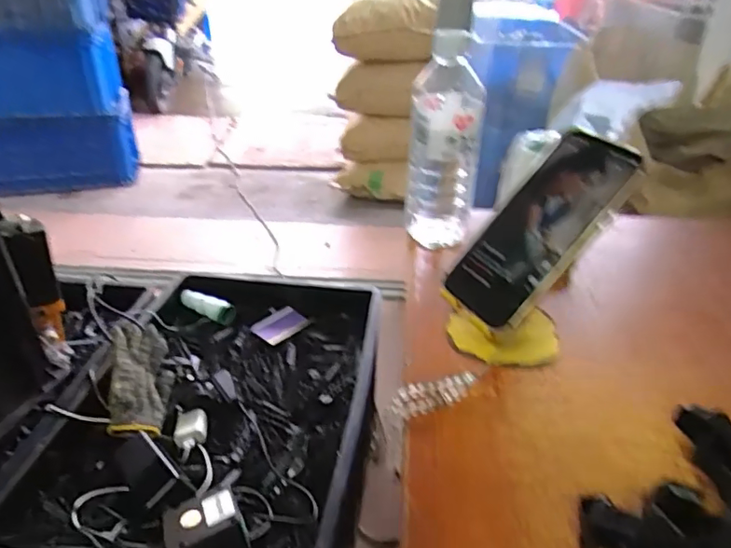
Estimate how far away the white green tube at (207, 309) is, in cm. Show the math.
Opposite edges: (180, 294), (234, 317)
Actual size across the line of sight ≈ 11.2 cm
Size in the image = √((234 − 180)² + (317 − 294)²) = 59 px
Focal length ≈ 540 px
Distance from the camera = focal length × actual size ÷ size in the image = 540 × 11.2 ÷ 59 = 102.5 cm
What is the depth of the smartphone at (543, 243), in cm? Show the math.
Opposite edges: (616, 143), (471, 315)
Actual size across the line of sight ≈ 17.5 cm
Size in the image = √((616 − 471)² + (315 − 143)²) = 225 px
Distance from the camera = focal length × actual size ÷ size in the image = 540 × 17.5 ÷ 225 = 42.0 cm
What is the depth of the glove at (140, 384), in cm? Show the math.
Opposite edges: (145, 324), (139, 431)
Actual size across the line of sight ≈ 16.4 cm
Size in the image = √((145 − 139)² + (431 − 324)²) = 107 px
Distance from the camera = focal length × actual size ÷ size in the image = 540 × 16.4 ÷ 107 = 82.8 cm
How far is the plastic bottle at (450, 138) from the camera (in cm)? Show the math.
Opposite edges: (453, 29), (437, 249)
Actual size across the line of sight ≈ 22.7 cm
Size in the image = √((453 − 437)² + (249 − 29)²) = 221 px
Distance from the camera = focal length × actual size ÷ size in the image = 540 × 22.7 ÷ 221 = 55.5 cm
